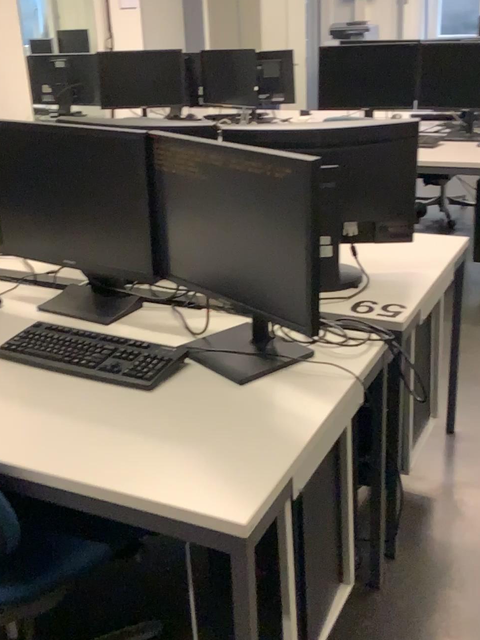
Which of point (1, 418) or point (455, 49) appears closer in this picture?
point (1, 418)

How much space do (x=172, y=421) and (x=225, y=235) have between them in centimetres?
43

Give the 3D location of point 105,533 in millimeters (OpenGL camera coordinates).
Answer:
(-315, -501, -1866)

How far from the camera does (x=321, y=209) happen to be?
7.35 ft

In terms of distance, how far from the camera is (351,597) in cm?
211

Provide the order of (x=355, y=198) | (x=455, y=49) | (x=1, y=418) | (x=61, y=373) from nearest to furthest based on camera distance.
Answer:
(x=1, y=418)
(x=61, y=373)
(x=355, y=198)
(x=455, y=49)

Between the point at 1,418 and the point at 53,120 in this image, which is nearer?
the point at 1,418

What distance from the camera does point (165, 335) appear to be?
194 centimetres

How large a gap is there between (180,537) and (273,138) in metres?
1.10

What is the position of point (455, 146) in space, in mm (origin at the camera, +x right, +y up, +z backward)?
(1065, 857, -3872)

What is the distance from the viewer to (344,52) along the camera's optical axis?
4556mm

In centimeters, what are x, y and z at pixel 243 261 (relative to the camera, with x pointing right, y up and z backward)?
(1, 13, -169)

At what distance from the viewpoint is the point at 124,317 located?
6.84 feet

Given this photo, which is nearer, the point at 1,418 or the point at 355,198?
the point at 1,418

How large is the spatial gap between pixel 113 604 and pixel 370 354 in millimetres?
1001

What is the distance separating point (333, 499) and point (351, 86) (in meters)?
3.13

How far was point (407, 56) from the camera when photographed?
438 cm

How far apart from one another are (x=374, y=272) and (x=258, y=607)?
3.37 ft

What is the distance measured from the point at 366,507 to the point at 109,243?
3.51ft

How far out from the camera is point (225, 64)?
486 cm

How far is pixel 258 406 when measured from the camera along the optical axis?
5.24 ft

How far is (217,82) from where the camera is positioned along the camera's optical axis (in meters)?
4.89

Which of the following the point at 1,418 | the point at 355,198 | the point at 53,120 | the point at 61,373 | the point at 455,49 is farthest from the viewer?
the point at 455,49
